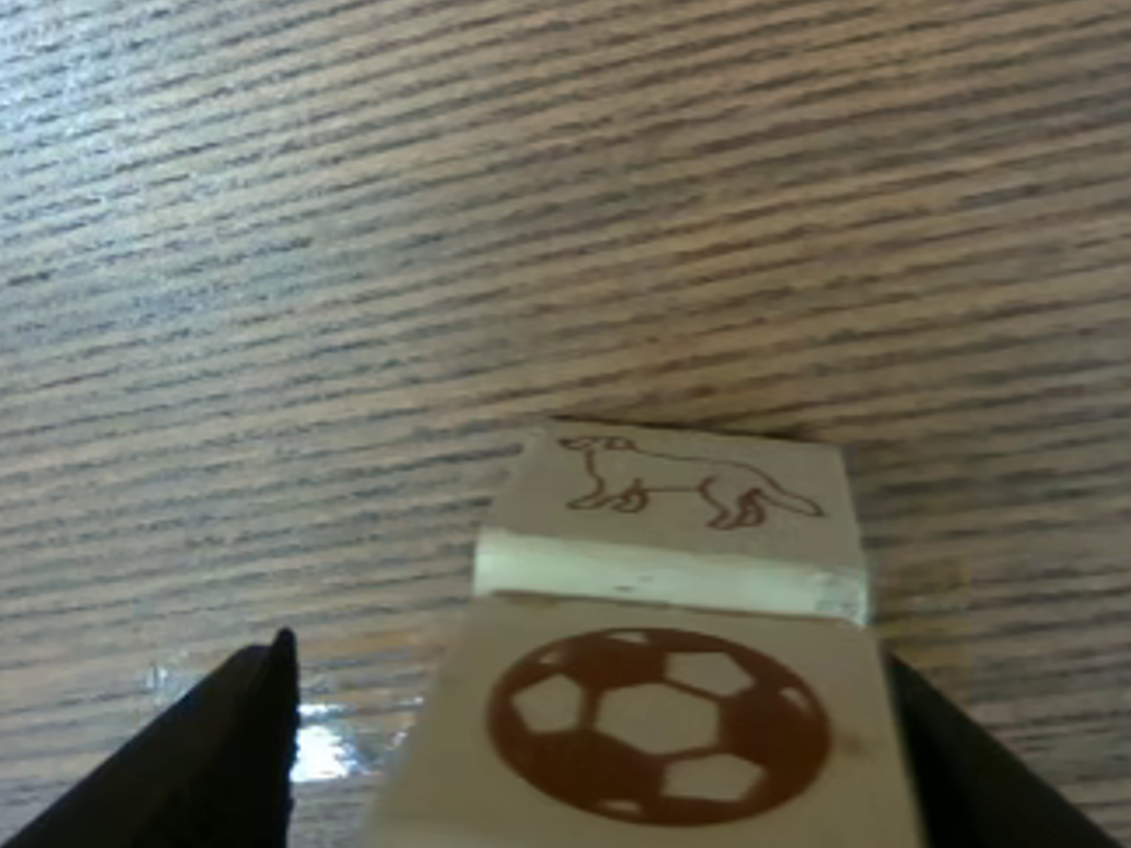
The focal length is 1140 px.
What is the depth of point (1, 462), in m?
0.128
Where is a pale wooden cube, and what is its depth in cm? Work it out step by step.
Position in the image: (685, 518)
Edge pixels: (494, 504), (856, 534)
Size in the image = sqrt((856 - 494)^2 + (534 - 504)^2) = 363 px
Physical size: about 3.0 cm
Depth = focal length * physical size / size in the image = 1140 * 3.0 / 363 = 9.4 cm
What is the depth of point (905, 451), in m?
0.113
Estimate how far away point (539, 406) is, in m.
0.118
